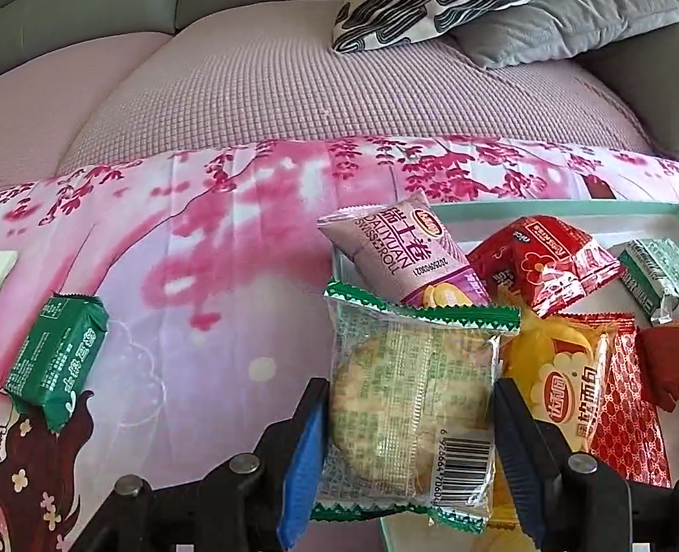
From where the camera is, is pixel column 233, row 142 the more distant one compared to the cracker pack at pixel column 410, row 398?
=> Yes.
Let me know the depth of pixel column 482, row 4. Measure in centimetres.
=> About 35.0 cm.
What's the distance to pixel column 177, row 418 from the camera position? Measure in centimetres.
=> About 17.6 cm.
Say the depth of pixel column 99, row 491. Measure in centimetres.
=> About 15.0 cm.
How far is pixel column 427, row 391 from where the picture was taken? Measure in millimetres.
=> About 107 mm.
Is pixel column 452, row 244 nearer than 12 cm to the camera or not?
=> No.
